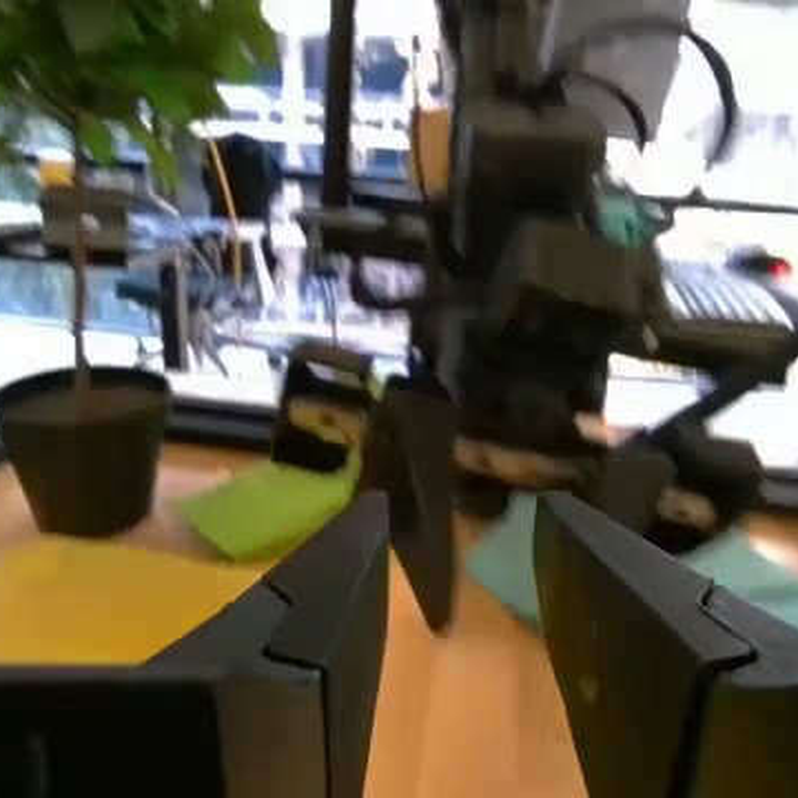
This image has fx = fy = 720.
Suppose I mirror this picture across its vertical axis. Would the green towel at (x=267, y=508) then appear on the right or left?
right

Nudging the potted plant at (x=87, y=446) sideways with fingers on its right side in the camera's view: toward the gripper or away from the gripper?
away from the gripper

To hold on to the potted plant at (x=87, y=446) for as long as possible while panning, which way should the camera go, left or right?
left

